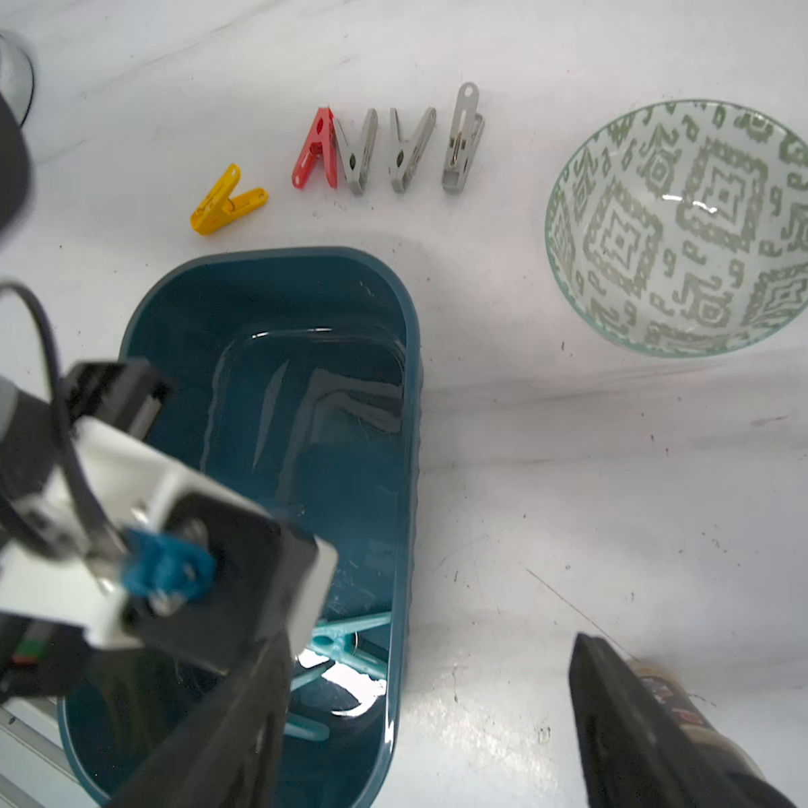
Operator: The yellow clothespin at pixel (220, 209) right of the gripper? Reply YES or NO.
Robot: NO
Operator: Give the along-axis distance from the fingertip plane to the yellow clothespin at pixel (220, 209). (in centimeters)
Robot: 27.7 centimeters
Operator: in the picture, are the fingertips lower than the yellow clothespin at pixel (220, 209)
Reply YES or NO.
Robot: YES
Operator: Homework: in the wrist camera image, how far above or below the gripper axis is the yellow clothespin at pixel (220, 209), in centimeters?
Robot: 6.0 centimeters up
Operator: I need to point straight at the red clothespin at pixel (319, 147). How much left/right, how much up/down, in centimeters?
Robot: 8.2 centimeters to the left, then 9.6 centimeters up
